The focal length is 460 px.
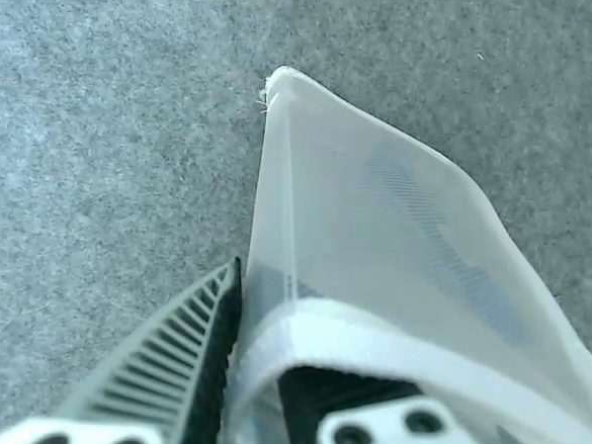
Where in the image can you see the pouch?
(372, 213)

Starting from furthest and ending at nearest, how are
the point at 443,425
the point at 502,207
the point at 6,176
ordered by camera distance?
the point at 502,207
the point at 6,176
the point at 443,425

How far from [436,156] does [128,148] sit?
0.17m

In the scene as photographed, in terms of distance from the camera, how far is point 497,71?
0.27 metres

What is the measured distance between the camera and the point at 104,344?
250mm

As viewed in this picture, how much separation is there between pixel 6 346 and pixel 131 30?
0.18 metres

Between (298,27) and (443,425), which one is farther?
(298,27)

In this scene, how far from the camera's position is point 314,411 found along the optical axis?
0.08 m

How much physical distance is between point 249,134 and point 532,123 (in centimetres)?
17.3

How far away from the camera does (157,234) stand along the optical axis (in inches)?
9.72

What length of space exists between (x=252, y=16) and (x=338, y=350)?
0.677ft

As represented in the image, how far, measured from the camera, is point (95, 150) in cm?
23.5

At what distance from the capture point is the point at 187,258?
0.25 m

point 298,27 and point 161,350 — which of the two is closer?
point 161,350

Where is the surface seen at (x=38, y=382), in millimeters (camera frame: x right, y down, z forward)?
(-139, 87, 245)

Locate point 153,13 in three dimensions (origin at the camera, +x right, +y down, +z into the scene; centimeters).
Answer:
(-7.3, -10.6, 23.3)

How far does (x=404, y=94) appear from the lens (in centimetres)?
26.5

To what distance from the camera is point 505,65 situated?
0.28 metres
